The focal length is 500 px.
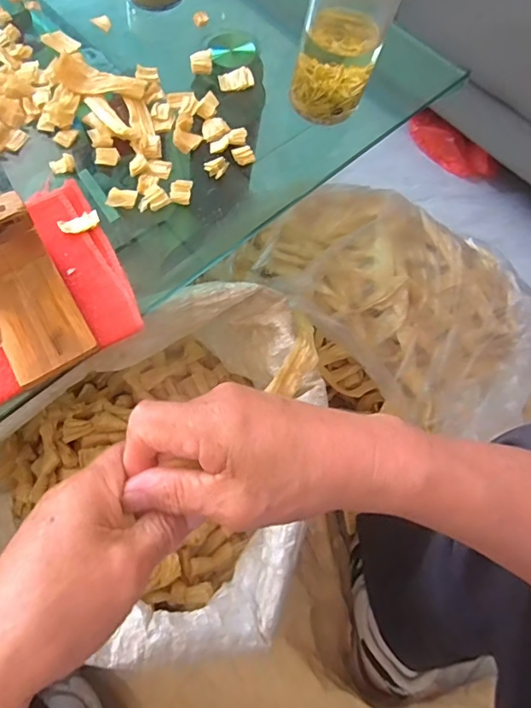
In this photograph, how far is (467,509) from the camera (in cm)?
27.4

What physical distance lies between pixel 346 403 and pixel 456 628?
1.151 feet

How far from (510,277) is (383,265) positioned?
0.232m

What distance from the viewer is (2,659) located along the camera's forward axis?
0.665 ft

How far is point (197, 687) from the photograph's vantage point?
0.645 metres

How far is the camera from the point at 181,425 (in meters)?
0.259

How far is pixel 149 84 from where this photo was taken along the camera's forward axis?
44.5cm

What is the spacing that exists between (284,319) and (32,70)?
34.9 cm

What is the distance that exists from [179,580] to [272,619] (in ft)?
0.350

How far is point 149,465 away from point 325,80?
36.0 cm

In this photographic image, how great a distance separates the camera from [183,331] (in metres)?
0.449

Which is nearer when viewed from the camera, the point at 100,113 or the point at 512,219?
the point at 100,113

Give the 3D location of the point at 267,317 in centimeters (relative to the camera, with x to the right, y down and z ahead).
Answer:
(-0.2, -3.7, 45.3)

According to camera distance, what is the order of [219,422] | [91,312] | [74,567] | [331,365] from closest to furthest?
[74,567] → [219,422] → [91,312] → [331,365]

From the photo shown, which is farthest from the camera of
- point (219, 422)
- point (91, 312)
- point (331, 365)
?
point (331, 365)

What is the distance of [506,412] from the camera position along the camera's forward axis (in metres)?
0.669

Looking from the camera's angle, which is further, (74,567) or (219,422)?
(219,422)

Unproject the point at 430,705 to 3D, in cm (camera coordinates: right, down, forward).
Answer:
(18.2, 39.5, 67.8)

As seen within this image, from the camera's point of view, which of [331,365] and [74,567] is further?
[331,365]

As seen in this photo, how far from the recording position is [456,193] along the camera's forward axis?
3.414 ft

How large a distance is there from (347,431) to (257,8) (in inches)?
41.92

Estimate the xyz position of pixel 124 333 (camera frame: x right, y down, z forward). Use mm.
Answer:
(-111, -19, 372)

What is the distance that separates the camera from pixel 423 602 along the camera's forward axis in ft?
1.684
